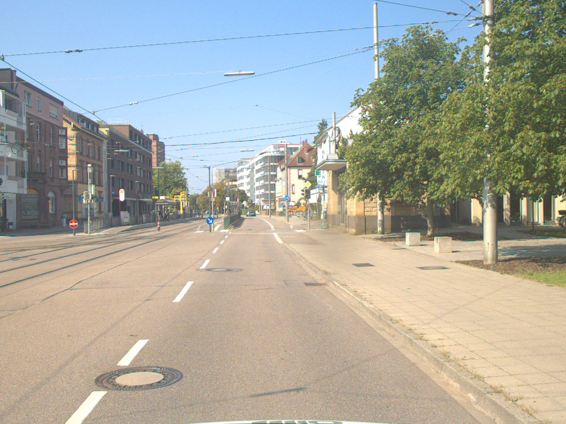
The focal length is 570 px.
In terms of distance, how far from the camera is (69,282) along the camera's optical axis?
44.1 feet

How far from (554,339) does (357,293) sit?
4446 millimetres

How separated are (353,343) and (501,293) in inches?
160

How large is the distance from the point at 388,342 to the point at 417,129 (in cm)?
2004

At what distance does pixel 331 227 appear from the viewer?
41.7m

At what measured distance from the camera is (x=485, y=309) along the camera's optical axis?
27.1ft

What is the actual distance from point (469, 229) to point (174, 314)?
83.7 feet

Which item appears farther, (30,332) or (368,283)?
(368,283)

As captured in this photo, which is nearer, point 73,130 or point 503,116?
point 503,116

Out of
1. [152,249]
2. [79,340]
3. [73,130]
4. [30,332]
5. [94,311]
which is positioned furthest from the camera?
[73,130]

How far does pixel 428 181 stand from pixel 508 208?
9.81m

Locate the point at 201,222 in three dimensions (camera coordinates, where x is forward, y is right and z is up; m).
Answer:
(42.40, -6.10, -0.72)

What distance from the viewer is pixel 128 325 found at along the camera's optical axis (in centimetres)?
796

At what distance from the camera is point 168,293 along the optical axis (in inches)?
442

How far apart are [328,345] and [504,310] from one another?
2.96m

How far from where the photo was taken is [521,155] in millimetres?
13669

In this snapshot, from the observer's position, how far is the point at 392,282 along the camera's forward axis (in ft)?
39.3

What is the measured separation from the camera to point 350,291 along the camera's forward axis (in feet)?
35.3

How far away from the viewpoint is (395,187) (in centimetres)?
2579

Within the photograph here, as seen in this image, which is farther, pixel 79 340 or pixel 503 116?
pixel 503 116

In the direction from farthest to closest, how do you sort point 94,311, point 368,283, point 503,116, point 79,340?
point 503,116 → point 368,283 → point 94,311 → point 79,340

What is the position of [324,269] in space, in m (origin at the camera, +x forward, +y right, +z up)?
(14.80, 1.07, -1.42)

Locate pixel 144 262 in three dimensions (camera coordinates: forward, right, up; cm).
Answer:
(1824, -444, -155)
